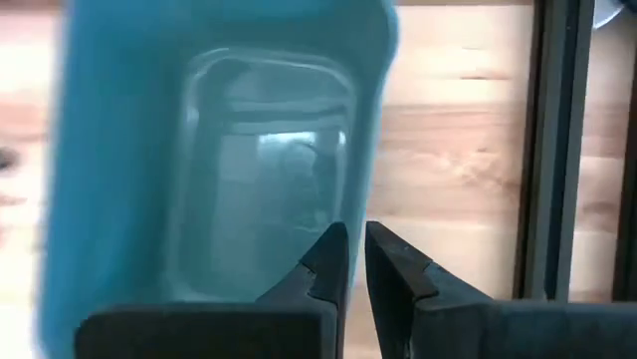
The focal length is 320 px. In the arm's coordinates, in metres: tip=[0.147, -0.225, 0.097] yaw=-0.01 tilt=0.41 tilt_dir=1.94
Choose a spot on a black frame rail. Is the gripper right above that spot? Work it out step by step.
Black frame rail: pixel (562, 21)
Spot straight below the gripper: (363, 215)
Gap right in the image: about 0.109 m
Gap up in the image: about 0.110 m
Image right, in the arm's axes = (cos(yaw), sin(yaw)) = (cos(-0.01), sin(-0.01)) = (1.000, -0.010)
Image up, in the arm's axes = (-sin(yaw), cos(yaw)) = (0.010, 1.000)
Move = gap right * image right + gap up * image up = 0.109 * (1.000, -0.010) + 0.110 * (0.010, 1.000) = (0.110, 0.109) m
Target = tip + move = (0.147, -0.225) + (0.110, 0.109) = (0.257, -0.116) m
Length of the move = sqrt(0.110^2 + 0.109^2) = 0.155 m
Lined up (within 0.02 m)? 0.155 >= 0.02, so no
